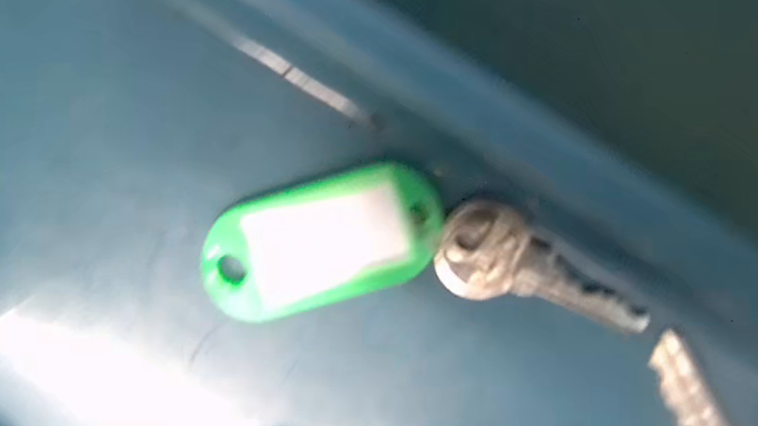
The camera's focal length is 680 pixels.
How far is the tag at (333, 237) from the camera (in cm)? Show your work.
Real size ≈ 4.9 cm
Endpoints: (202, 277), (444, 205)
Size in pixels = √((444 - 202)² + (277 - 205)²) = 252 px
Depth = focal length × real size / size in pixels = 680 × 4.9 / 252 = 13.2 cm
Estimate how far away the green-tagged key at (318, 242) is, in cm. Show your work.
Real size ≈ 4.9 cm
Endpoints: (202, 277), (443, 206)
Size in pixels = √((443 - 202)² + (277 - 206)²) = 251 px
Depth = focal length × real size / size in pixels = 680 × 4.9 / 251 = 13.3 cm
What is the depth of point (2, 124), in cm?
14.3
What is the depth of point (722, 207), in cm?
12.8
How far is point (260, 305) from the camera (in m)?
0.134
